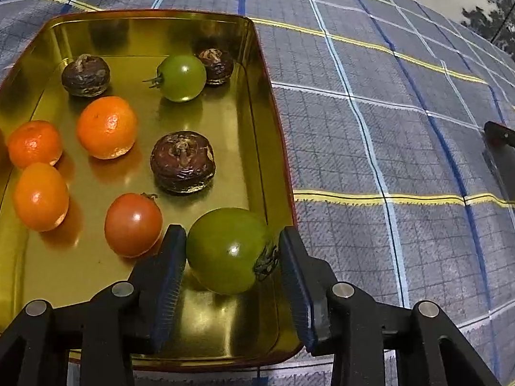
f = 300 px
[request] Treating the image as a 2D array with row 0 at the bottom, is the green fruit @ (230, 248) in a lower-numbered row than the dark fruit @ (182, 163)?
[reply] yes
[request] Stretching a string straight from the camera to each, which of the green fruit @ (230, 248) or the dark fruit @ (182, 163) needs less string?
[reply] the green fruit
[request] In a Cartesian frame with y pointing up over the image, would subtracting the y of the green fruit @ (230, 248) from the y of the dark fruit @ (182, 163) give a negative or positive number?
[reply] positive
